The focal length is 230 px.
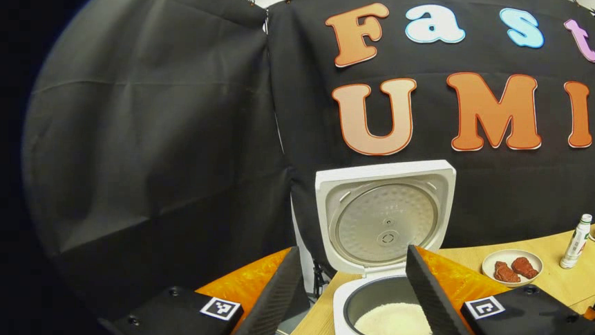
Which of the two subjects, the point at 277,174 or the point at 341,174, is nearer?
the point at 341,174

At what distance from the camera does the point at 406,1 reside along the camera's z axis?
0.589 m

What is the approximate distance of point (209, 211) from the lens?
659mm

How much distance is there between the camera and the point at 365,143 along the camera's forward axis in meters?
0.818

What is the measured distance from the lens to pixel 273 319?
87 mm

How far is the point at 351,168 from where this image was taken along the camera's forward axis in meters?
0.330

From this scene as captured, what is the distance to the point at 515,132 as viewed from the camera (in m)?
0.468

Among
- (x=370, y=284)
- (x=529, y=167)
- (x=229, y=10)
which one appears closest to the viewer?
(x=370, y=284)

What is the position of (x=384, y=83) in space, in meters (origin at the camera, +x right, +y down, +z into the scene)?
(0.309, -0.358, 0.717)

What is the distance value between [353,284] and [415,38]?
922 millimetres

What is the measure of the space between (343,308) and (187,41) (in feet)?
3.127

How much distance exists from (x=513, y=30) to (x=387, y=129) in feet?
2.431

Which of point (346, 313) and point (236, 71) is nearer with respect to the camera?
point (346, 313)

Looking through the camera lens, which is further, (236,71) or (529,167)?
(236,71)

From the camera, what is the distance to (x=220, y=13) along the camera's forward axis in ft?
2.357

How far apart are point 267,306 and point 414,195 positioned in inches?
12.11

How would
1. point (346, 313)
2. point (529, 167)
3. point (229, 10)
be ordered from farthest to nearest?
1. point (229, 10)
2. point (529, 167)
3. point (346, 313)

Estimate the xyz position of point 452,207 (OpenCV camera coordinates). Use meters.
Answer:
(0.563, 0.178, 0.655)

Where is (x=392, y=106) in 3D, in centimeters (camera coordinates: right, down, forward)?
(33.9, -25.6, 71.8)

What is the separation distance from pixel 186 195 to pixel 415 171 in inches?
23.40

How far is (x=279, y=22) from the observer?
942 millimetres

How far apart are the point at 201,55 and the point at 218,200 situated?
1.897 ft

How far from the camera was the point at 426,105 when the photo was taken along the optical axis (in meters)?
0.647
